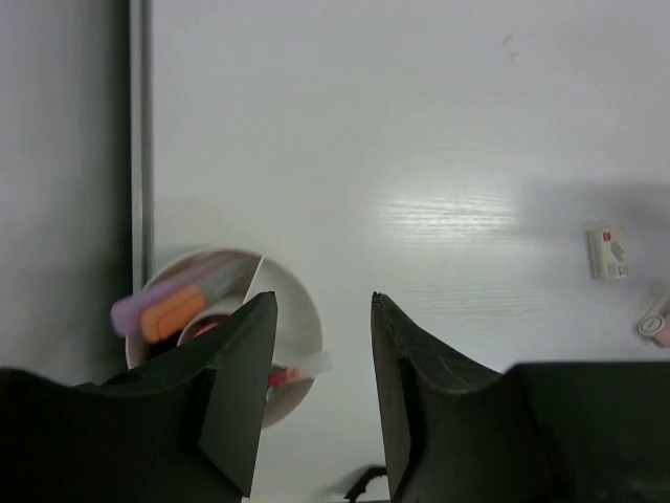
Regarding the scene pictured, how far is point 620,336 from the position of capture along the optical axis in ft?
1.465

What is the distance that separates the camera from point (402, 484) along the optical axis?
90mm

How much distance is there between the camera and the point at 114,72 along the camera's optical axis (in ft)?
1.480

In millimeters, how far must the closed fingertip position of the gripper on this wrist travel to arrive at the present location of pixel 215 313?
172

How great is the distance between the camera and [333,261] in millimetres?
409

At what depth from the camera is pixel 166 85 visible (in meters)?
0.386

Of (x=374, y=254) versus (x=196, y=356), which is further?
(x=374, y=254)

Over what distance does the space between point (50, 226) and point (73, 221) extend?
35mm

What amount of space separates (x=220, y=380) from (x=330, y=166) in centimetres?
33.7

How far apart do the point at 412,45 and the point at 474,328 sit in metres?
0.295

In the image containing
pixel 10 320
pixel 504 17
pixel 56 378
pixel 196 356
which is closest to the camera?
pixel 196 356

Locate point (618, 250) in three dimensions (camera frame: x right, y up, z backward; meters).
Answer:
(0.293, 0.001, -0.426)

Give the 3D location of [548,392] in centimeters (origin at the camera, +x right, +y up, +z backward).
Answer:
(1.8, -1.2, -3.4)

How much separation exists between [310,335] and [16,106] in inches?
11.96

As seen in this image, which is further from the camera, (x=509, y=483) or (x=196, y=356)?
(x=196, y=356)

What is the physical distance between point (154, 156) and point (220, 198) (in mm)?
73

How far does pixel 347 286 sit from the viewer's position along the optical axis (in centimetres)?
41.2

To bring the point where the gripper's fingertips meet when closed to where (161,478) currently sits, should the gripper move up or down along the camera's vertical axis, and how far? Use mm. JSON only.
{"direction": "down", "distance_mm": 17}

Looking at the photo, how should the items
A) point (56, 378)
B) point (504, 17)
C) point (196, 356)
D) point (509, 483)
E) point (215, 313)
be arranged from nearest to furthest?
point (509, 483) → point (196, 356) → point (215, 313) → point (56, 378) → point (504, 17)

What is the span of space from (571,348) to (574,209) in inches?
5.92

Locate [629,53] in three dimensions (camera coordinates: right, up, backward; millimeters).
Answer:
(309, 211, -432)

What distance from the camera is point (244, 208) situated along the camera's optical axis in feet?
1.305

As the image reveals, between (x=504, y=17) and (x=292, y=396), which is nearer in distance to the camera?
(x=292, y=396)

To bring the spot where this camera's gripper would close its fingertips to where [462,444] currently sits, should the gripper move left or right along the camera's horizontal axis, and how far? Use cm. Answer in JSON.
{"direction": "right", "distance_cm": 2.3}

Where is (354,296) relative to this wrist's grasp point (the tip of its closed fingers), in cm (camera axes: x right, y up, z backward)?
(2.2, -2.6, -26.4)

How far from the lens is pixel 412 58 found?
40.8 cm

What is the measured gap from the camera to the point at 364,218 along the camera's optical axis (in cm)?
41.1
